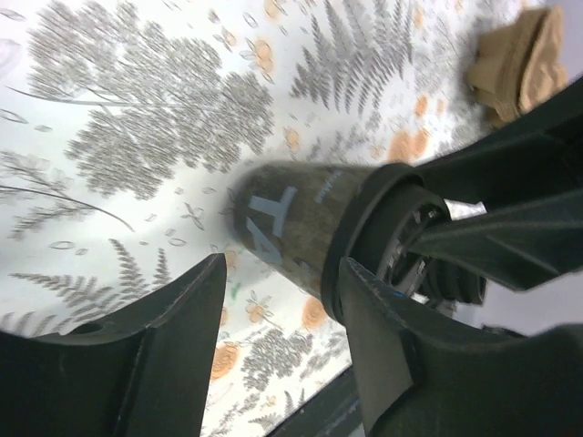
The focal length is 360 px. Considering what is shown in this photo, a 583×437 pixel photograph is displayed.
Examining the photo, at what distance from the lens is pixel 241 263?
0.250m

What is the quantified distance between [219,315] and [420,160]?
1.061ft

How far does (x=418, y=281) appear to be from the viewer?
0.201 m

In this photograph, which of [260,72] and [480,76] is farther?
[480,76]

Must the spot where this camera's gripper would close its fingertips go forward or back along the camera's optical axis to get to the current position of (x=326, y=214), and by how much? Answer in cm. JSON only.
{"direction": "forward", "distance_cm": 1.9}

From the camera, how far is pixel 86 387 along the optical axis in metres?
0.053

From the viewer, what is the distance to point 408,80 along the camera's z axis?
0.331 metres

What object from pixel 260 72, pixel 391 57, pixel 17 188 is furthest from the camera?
pixel 391 57

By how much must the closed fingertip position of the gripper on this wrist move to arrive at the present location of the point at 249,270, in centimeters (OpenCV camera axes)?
(-2.4, 1.7, 10.8)

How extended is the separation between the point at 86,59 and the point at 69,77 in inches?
0.43

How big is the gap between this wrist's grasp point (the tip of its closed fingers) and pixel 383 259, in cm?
4.4

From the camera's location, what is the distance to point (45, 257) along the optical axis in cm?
16.3

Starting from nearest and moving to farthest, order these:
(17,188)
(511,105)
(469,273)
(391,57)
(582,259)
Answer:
(17,188) < (582,259) < (391,57) < (469,273) < (511,105)

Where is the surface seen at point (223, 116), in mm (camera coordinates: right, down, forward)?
(-35, -61, 207)

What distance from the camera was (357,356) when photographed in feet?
0.374

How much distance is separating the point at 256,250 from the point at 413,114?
23.4cm

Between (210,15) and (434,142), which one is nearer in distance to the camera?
(210,15)

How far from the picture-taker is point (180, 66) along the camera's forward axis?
0.182m

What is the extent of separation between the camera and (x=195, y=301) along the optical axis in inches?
4.07

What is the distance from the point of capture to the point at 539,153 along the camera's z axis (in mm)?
193

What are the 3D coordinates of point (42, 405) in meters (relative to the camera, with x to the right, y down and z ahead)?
(-0.030, 0.023, 0.044)

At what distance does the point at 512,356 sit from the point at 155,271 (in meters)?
0.192

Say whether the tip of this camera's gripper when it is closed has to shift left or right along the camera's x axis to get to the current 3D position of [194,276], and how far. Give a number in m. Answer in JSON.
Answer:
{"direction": "left", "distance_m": 0.028}

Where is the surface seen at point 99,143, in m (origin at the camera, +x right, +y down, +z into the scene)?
(-0.086, -0.037, 0.166)

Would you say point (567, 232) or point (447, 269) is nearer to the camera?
point (567, 232)

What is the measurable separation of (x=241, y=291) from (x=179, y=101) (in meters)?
0.136

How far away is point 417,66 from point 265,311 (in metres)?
0.265
